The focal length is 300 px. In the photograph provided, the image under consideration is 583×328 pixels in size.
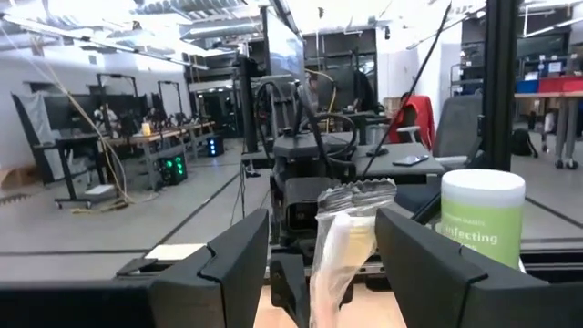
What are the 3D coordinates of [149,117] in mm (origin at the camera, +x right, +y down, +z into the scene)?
(-2627, -908, 5354)

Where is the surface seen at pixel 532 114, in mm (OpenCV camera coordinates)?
(4008, -883, 4904)

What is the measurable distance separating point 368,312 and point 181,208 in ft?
12.20

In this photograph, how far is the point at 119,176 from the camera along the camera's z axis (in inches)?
182.83

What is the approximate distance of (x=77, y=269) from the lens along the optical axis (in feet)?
8.24

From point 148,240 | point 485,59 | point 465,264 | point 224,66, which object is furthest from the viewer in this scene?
point 224,66

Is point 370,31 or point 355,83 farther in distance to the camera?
point 370,31

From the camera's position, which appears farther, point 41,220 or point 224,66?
point 224,66

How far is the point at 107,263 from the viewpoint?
255.6 centimetres

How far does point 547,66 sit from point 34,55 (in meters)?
8.30

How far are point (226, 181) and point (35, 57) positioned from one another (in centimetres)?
373.9

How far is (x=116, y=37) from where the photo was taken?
5.44 m

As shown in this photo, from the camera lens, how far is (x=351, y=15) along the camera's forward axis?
5.40m

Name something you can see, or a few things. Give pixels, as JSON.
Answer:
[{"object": "wrap", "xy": [355, 195]}]

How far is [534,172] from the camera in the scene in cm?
392.4

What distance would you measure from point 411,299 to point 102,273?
2.93 m

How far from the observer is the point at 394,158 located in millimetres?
1287

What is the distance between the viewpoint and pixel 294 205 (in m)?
0.30
